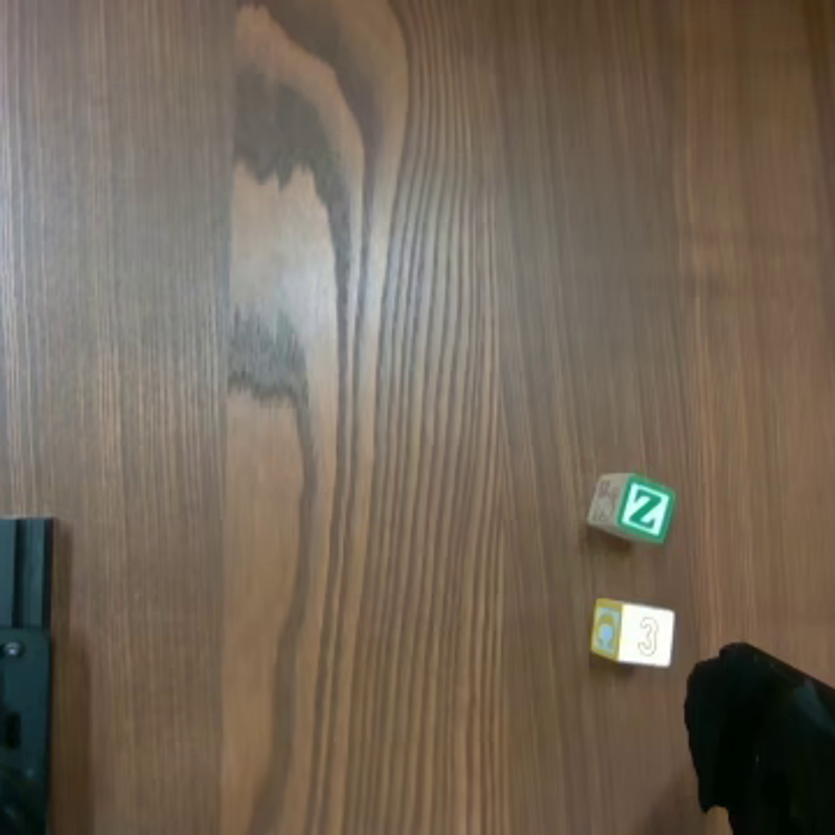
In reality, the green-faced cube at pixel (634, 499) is 4.0 cm wide.
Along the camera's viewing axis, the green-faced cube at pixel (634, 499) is 39.9 cm out.
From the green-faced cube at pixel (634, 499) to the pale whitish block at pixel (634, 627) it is 6.6 cm.
